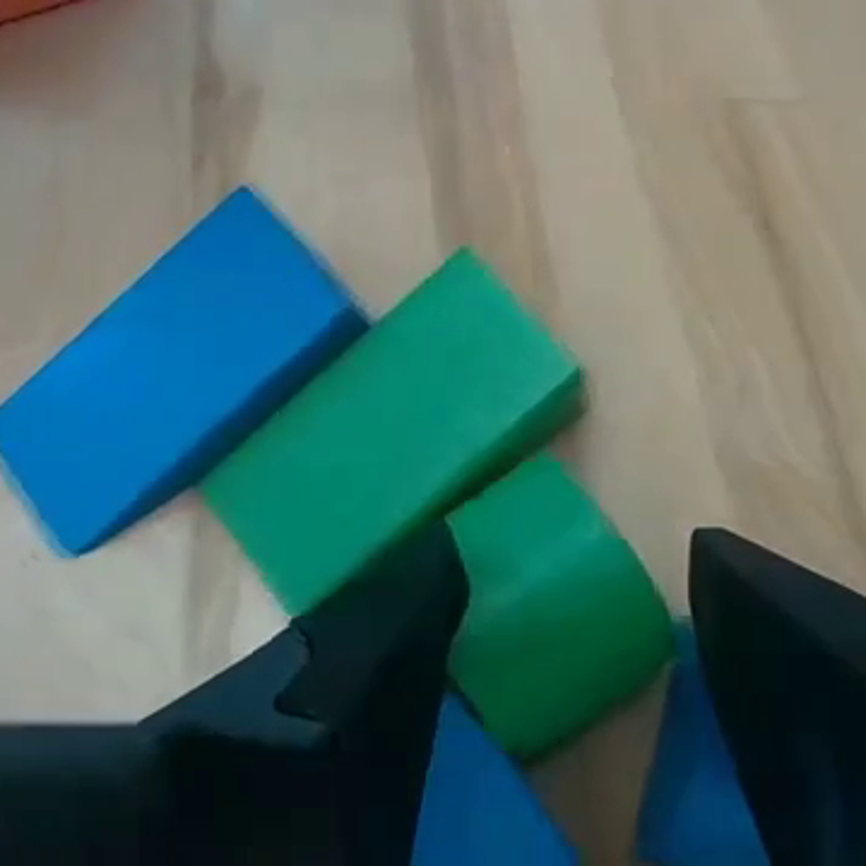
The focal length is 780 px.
the green block at (448, 393) - width - 0.029 metres
required jaw opening for the blue block at (234, 321) - 0.030 metres
physical length of the blue block at (234, 321) - 0.057 metres
depth of the green block at (448, 393) - 0.119 metres
